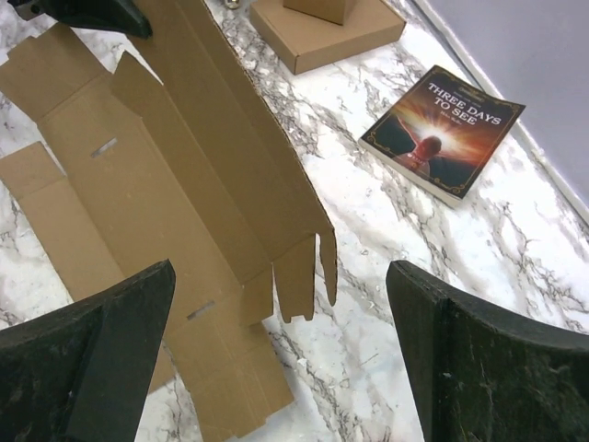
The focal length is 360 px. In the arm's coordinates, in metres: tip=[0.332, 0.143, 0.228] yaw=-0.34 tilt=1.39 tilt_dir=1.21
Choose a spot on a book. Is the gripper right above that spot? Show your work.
Book: pixel (438, 135)
Where the gripper would land: (259, 346)
Error right in the picture ~ 0.227 m
Error up in the picture ~ 0.270 m
Picture right, in the arm's axes = (cos(yaw), sin(yaw)) = (cos(-0.34), sin(-0.34)) = (0.943, -0.333)
Picture up, in the arm's axes = (-sin(yaw), cos(yaw)) = (0.333, 0.943)
Move = error right * picture right + error up * picture up = 0.227 * (0.943, -0.333) + 0.270 * (0.333, 0.943) = (0.304, 0.179) m
New position = tip + move = (0.332, 0.143) + (0.304, 0.179) = (0.636, 0.322) m
Length of the move = sqrt(0.304**2 + 0.179**2) = 0.353 m
Lined up (within 0.02 m)? 0.353 >= 0.02, so no
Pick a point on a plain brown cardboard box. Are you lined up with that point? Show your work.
Plain brown cardboard box: pixel (307, 43)
Where the gripper would land: (259, 346)
Error right in the picture ~ 0.053 m
Error up in the picture ~ 0.402 m
Picture right, in the arm's axes = (cos(yaw), sin(yaw)) = (cos(-0.34), sin(-0.34)) = (0.943, -0.333)
Picture up, in the arm's axes = (-sin(yaw), cos(yaw)) = (0.333, 0.943)
Move = error right * picture right + error up * picture up = 0.053 * (0.943, -0.333) + 0.402 * (0.333, 0.943) = (0.184, 0.361) m
New position = tip + move = (0.332, 0.143) + (0.184, 0.361) = (0.516, 0.504) m
Length of the move = sqrt(0.184**2 + 0.361**2) = 0.405 m
Lined up (within 0.02 m)? 0.405 >= 0.02, so no
